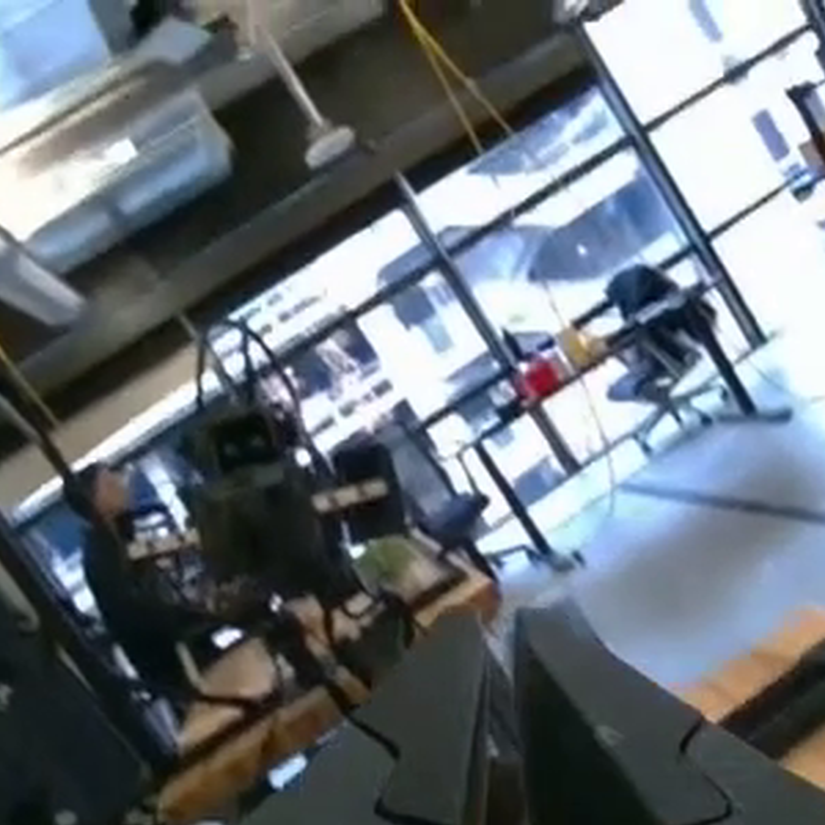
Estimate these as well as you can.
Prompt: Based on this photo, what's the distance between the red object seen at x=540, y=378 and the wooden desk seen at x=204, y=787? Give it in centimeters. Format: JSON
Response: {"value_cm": 322.2}

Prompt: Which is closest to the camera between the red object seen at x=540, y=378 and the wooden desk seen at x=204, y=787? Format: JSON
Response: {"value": "wooden desk"}

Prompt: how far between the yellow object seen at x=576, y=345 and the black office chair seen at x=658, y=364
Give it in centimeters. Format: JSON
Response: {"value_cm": 52.4}

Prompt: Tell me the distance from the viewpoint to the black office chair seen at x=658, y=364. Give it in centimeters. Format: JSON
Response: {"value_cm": 472.4}

